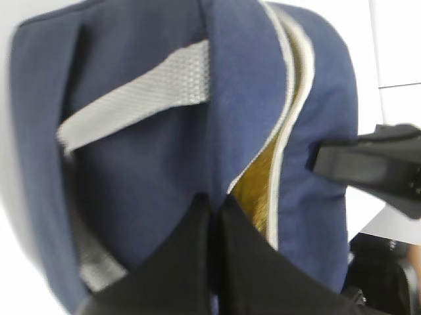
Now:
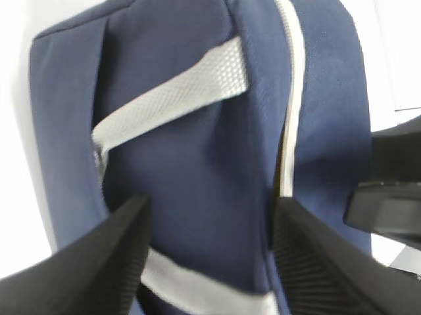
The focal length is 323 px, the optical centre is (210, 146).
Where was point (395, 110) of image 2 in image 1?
[378, 88]
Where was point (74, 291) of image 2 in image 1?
on the gripper
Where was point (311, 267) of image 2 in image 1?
on the gripper
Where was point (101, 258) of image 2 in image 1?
on the gripper
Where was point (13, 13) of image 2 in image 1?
out of view
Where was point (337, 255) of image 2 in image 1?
on the gripper
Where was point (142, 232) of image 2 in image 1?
on the gripper
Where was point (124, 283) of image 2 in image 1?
on the gripper
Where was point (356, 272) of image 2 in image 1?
on the gripper
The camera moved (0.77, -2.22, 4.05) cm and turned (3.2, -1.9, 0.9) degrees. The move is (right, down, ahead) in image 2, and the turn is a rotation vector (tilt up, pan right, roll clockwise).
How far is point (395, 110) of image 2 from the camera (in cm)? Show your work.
Same point in image 1: (378, 88)
Lens distortion: small
Without the rotation = (378, 88) rotated by (-3.2, 1.9, -0.9) degrees = (389, 103)
Shift in y = 103 - 110 = -7 px, too small to triangulate
Estimated depth ≈ 67.4 cm
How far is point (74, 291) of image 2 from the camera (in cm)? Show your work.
Same point in image 1: it moves with the camera, so can't triangulate
Estimated depth ≈ 5.9 cm
